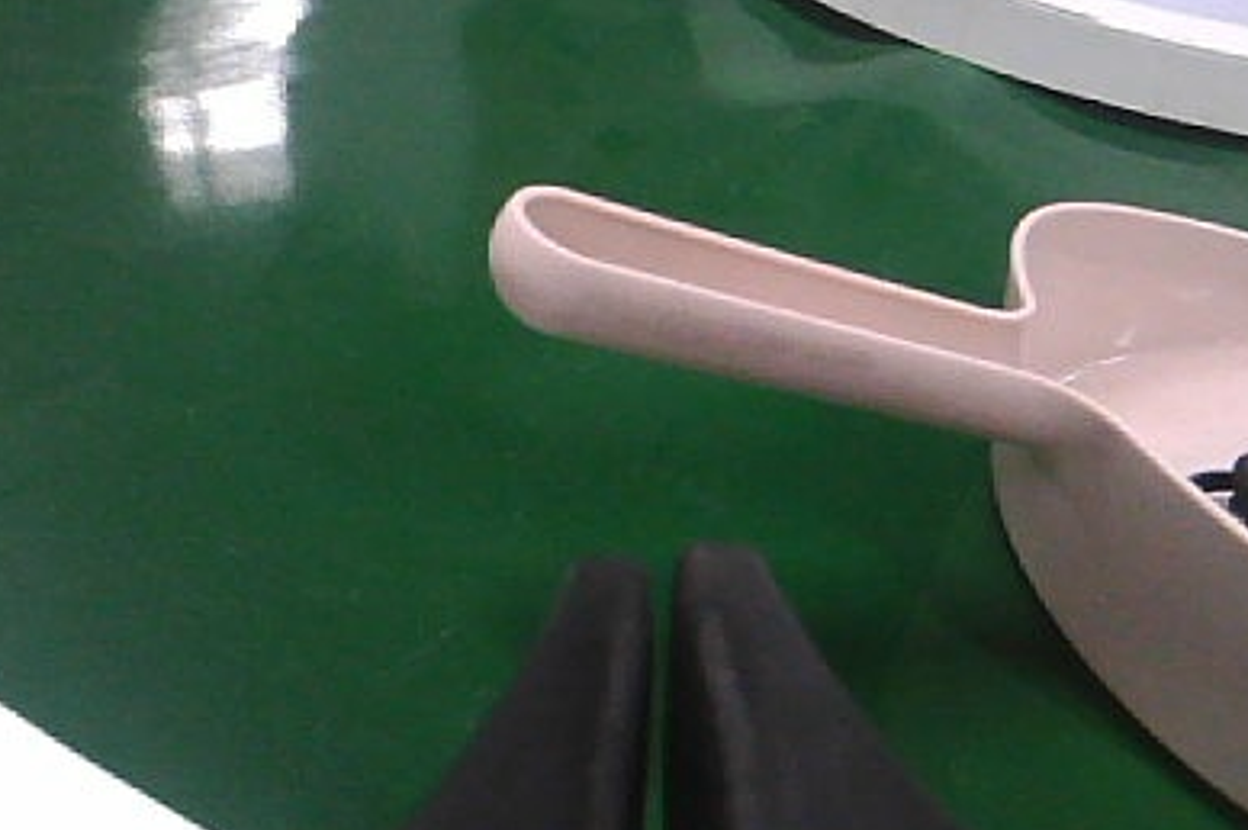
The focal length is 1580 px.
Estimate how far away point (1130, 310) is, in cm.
44.1
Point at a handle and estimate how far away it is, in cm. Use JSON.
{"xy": [587, 268], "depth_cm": 27.6}
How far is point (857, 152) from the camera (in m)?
0.571
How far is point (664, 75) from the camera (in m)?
0.609
